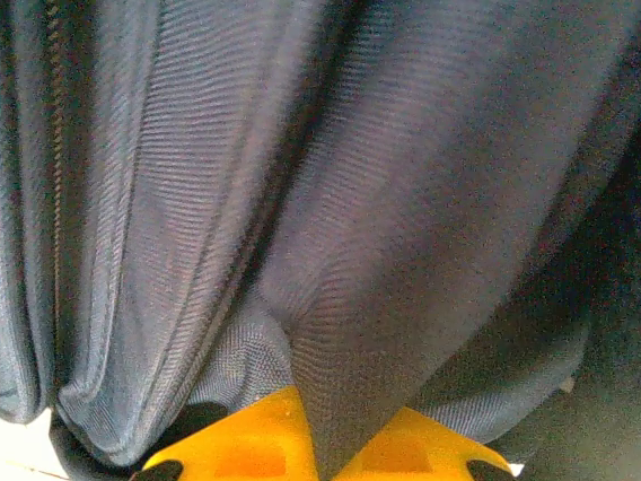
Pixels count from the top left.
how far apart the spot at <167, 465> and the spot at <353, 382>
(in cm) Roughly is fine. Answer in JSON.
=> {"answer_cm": 3}
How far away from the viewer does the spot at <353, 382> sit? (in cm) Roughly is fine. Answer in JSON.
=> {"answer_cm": 7}
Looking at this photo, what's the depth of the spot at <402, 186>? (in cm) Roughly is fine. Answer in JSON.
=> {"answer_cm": 6}
